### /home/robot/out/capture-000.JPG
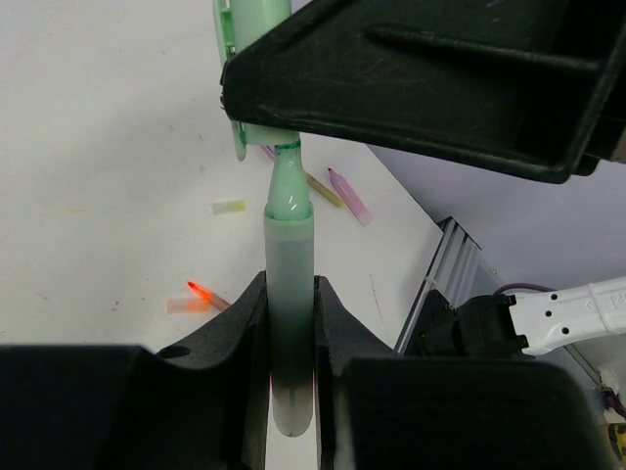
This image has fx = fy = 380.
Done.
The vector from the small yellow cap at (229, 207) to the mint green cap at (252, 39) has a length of three hundred seventy-nine millimetres.
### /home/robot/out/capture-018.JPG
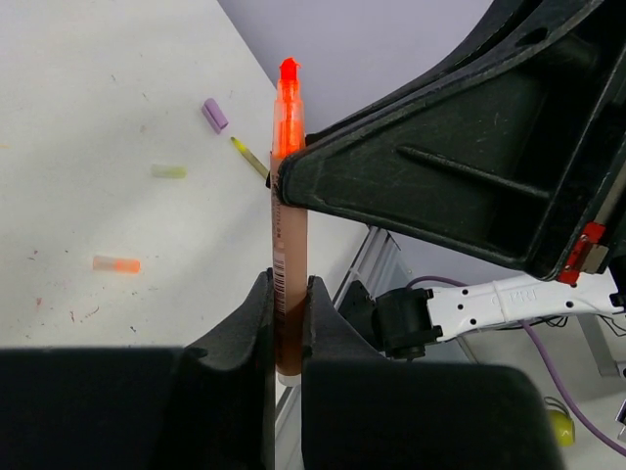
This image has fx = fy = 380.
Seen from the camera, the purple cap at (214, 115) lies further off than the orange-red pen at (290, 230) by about three hundred ninety-four millimetres.
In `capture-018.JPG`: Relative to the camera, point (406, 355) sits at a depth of four hundred seventy-two millimetres.
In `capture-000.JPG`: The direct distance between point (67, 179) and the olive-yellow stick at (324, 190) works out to three hundred nineteen millimetres.
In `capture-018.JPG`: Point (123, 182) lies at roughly three hundred ninety-three millimetres from the camera.
